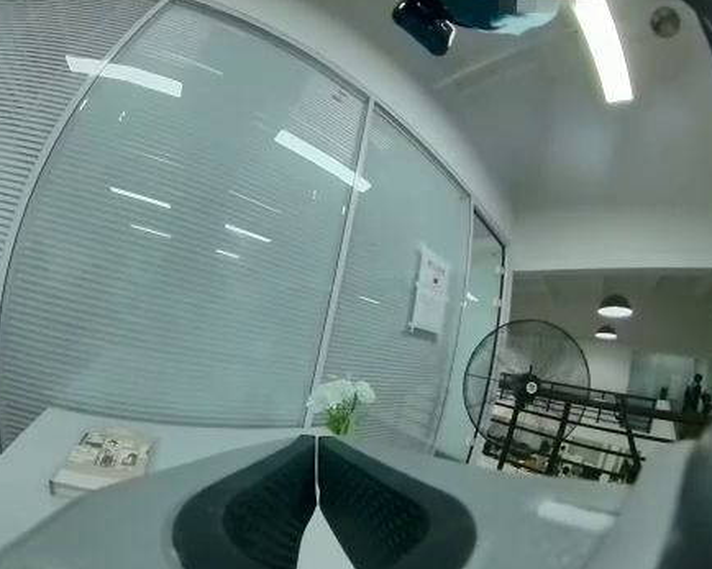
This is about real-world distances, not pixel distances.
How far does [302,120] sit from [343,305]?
79.3cm

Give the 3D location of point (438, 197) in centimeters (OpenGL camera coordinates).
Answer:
(53.0, 55.5, -155.9)

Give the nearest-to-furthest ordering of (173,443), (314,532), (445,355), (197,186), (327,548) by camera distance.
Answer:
(327,548) → (314,532) → (173,443) → (197,186) → (445,355)

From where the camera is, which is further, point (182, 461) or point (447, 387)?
point (447, 387)

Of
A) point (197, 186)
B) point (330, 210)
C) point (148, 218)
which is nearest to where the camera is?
point (148, 218)

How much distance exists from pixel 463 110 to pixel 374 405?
7.750ft

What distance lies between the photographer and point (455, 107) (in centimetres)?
186.4

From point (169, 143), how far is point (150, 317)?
0.551 metres

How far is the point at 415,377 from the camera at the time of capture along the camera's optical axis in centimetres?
133.6

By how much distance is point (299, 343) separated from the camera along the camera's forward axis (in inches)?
34.27

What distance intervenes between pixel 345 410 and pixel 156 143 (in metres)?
0.957

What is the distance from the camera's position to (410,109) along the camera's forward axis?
1.463m

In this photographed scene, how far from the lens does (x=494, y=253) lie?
2325mm

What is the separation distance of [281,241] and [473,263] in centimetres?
162.9

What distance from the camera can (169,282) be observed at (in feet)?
1.967

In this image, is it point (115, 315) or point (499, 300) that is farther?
point (499, 300)

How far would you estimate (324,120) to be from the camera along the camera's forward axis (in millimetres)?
1005

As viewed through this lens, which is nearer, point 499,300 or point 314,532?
point 314,532

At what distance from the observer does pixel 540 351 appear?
4.265 feet

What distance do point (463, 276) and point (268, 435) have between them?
5.159ft

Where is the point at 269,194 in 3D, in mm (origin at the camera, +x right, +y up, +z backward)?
(-294, 326, -827)

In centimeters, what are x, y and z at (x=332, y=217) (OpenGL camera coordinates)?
(-9.2, 27.5, -100.0)

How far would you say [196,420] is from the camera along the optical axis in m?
0.603
